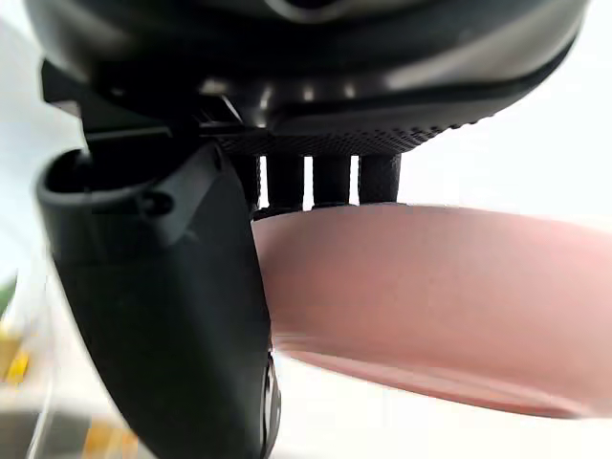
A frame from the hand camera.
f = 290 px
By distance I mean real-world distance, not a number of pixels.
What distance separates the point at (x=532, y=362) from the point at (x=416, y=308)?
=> Around 2.9 centimeters
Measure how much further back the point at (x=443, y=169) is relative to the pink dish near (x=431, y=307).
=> Around 36.3 centimeters
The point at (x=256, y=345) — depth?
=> Around 6.6 centimeters
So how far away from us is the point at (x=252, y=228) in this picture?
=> Around 8.1 centimeters
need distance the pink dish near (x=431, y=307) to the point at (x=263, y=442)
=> Around 5.2 centimeters
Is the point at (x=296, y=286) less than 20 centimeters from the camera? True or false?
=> True
